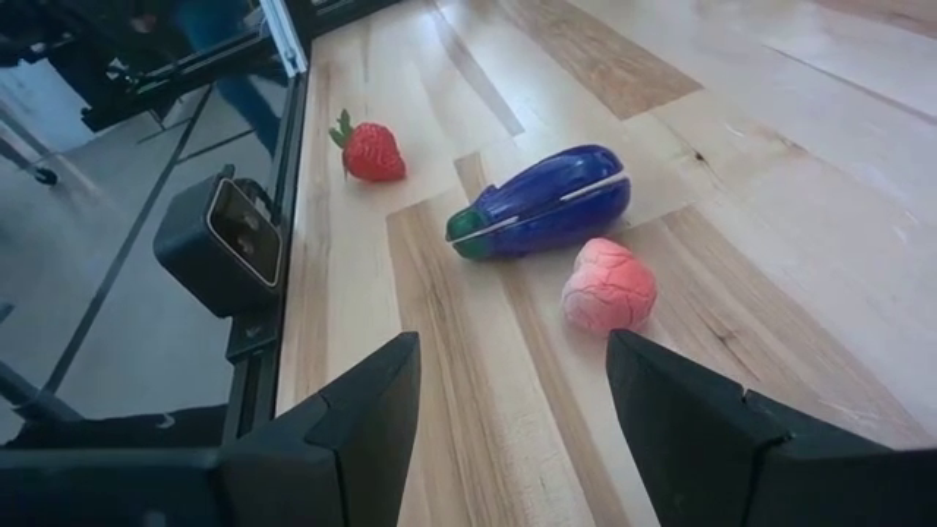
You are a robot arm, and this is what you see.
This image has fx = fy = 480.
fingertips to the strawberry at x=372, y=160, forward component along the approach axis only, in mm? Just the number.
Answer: 168
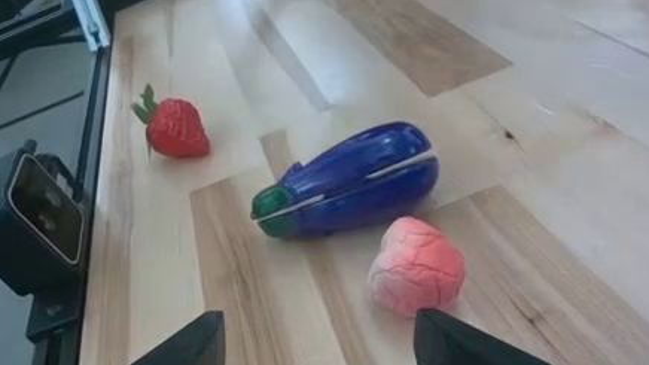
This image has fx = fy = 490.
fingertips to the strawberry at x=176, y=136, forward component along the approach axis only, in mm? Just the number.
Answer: 168
